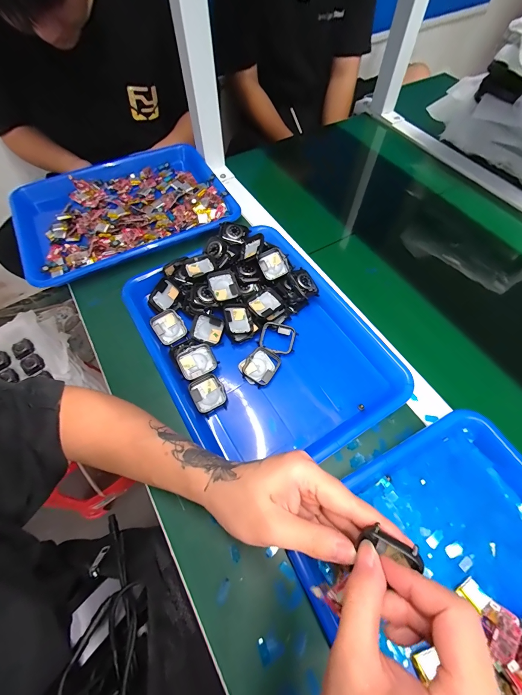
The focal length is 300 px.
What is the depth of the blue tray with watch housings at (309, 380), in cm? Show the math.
Edge pixels: (252, 228), (359, 436)
Real size ≈ 30.4 cm
Size in pixels = √((359 - 252)² + (436 - 228)²) = 234 px
Depth = focal length × real size / size in pixels = 300 × 30.4 / 234 = 39.0 cm
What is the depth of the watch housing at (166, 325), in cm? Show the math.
Edge pixels: (159, 313), (178, 342)
Real size ≈ 4.7 cm
Size in pixels = √((178 - 159)² + (342 - 313)²) = 35 px
Depth = focal length × real size / size in pixels = 300 × 4.7 / 35 = 40.3 cm
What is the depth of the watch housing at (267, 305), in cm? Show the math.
Edge pixels: (252, 313), (282, 300)
Real size ≈ 4.4 cm
Size in pixels = √((282 - 252)² + (313 - 300)²) = 33 px
Depth = focal length × real size / size in pixels = 300 × 4.4 / 33 = 40.0 cm
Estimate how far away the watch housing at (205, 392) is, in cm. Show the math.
Edge pixels: (200, 378), (216, 409)
Real size ≈ 4.2 cm
Size in pixels = √((216 - 200)² + (409 - 378)²) = 35 px
Depth = focal length × real size / size in pixels = 300 × 4.2 / 35 = 36.0 cm
